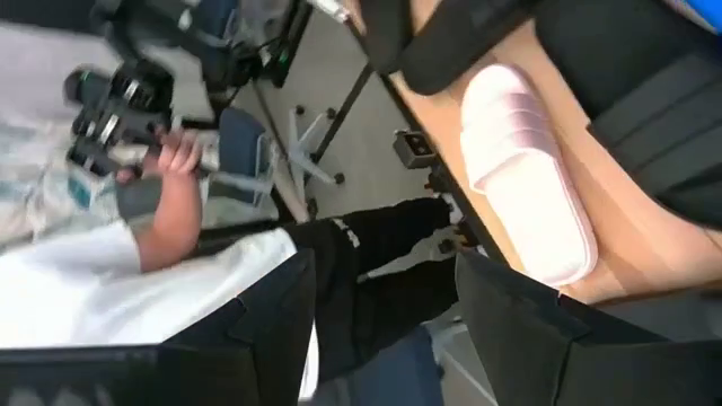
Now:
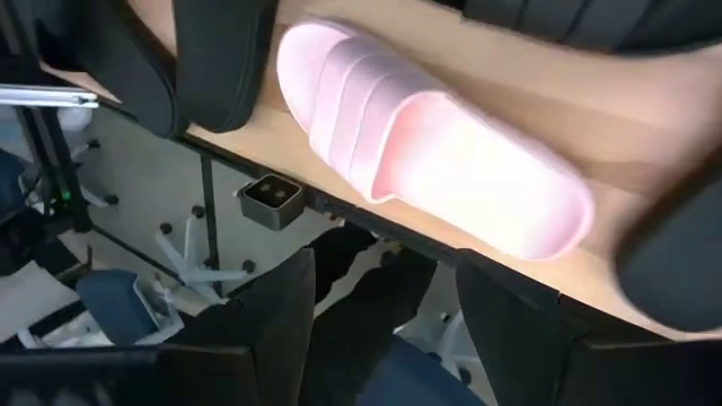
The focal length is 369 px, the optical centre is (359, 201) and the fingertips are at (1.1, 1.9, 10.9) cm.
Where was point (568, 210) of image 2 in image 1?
[573, 265]
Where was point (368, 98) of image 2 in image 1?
[509, 133]
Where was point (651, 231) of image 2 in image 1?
[610, 303]
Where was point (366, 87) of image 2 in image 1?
[513, 127]
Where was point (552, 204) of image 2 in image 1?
[567, 257]
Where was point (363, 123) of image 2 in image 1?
[497, 144]
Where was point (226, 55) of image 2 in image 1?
[448, 53]
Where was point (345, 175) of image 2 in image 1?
[467, 165]
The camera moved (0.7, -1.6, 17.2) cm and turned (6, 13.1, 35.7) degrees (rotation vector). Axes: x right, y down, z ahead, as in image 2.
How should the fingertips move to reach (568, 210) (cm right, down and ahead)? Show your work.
Same point in image 1: (573, 265)
Lens distortion: small
With the camera's turn undone = (573, 265) rotated by (-6, -13.1, -35.7) degrees = (485, 194)
Shift in x = 485 - 568 = -83 px
Pixels from centre = 485 - 359 = 126 px
Depth = (focal length × move right - pixels from centre × move ahead) / shift = (369 × 0.7 - 126 × 17.2) / (-83) = (258.3 - 2167.2) / (-83) = -1908.9 / (-83) = 23.0 cm
Right of the camera = (x - centre x) × depth / focal length = (568 - 359) × 23.0 / 369 = 13.0 cm
Down from the camera = (y - centre y) × depth / focal length = (210 - 201) × 23.0 / 369 = 0.6 cm
From the fingertips = (right, down, depth) - fingertips = (13.0, 0.6, 23.0) - (1.1, 1.9, 10.9) = (11.9, -1.3, 12.1) cm
Between the fingers? no
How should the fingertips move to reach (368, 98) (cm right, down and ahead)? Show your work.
Same point in image 1: (509, 133)
Lens distortion: small
With the camera's turn undone = (509, 133) rotated by (-6, -13.1, -35.7) degrees = (370, 128)
Shift in y = 128 - 98 = 30 px
Pixels from centre = 128 - 201 = -73 px
Depth = (focal length × move down - pixels from centre × move ahead) / shift = (369 × (-1.6) - (-73) × 17.2) / 30 = (-590.4 - (-1255.6)) / 30 = 665.2 / 30 = 22.2 cm
Right of the camera = (x - centre x) × depth / focal length = (368 - 359) × 22.2 / 369 = 0.5 cm
Down from the camera = (y - centre y) × depth / focal length = (98 - 201) × 22.2 / 369 = -6.2 cm
From the fingertips = (right, down, depth) - fingertips = (0.5, -6.2, 22.2) - (1.1, 1.9, 10.9) = (-0.6, -8.1, 11.3) cm
Between the fingers? no
